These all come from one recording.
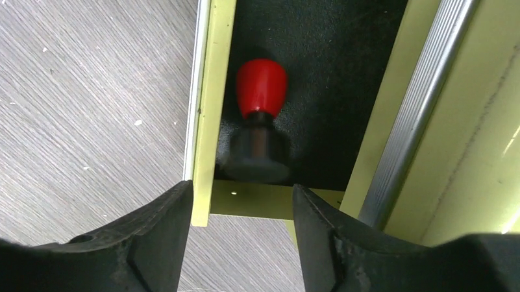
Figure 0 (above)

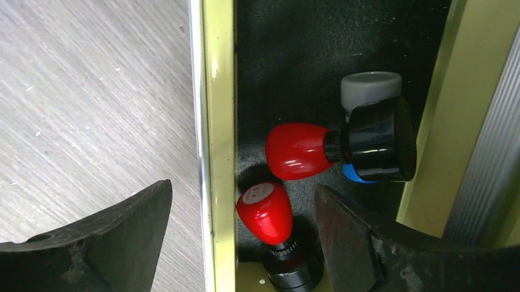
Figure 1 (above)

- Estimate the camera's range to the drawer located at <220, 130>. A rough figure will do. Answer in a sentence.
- The camera sees the drawer located at <220, 130> at a depth of 13 centimetres.
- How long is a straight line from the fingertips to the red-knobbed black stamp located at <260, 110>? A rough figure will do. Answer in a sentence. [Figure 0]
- Distance from the claw tips to the red-knobbed black stamp located at <260, 110> is estimated at 6 centimetres.
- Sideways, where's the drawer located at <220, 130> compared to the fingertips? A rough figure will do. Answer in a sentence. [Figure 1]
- The lateral shift required before the jaws line up with the drawer located at <220, 130> is 1 centimetre to the left.
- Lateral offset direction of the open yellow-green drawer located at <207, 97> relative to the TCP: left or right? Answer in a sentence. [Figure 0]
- Relative to the end effector, the open yellow-green drawer located at <207, 97> falls on the left.
